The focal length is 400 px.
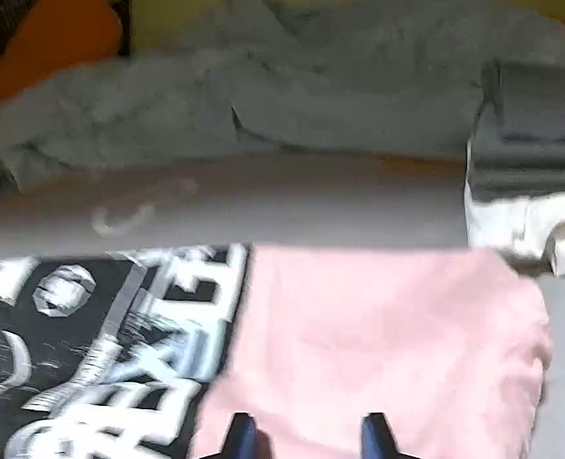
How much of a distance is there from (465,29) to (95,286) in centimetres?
67.7

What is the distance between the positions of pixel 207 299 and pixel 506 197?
0.180 m

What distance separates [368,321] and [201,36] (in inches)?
33.95

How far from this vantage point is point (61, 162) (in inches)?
24.62

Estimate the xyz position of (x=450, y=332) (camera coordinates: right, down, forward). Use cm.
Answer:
(6.2, 3.6, 13.5)

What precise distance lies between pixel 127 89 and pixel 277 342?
2.039 feet

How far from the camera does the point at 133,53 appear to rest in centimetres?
99.9

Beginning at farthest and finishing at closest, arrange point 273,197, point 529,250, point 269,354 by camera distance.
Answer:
point 273,197, point 529,250, point 269,354

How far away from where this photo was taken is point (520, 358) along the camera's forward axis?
0.357 feet

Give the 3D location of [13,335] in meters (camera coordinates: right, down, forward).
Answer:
(-0.155, 0.051, 0.188)

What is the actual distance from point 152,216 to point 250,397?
0.897 feet

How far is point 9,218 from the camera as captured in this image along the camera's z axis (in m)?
0.465

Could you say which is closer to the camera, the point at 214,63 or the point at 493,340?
the point at 493,340

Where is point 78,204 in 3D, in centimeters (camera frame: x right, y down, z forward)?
(-25.1, -4.2, 45.7)

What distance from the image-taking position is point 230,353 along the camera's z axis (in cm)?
16.2

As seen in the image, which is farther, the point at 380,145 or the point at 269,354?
the point at 380,145

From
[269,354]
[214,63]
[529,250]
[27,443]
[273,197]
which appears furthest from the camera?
[214,63]

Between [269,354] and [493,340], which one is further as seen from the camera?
[269,354]

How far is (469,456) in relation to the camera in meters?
0.090

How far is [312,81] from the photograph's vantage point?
1.613 ft

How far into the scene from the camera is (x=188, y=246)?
0.295 metres

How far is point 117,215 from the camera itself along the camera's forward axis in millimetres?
399

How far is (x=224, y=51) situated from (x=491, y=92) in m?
0.474
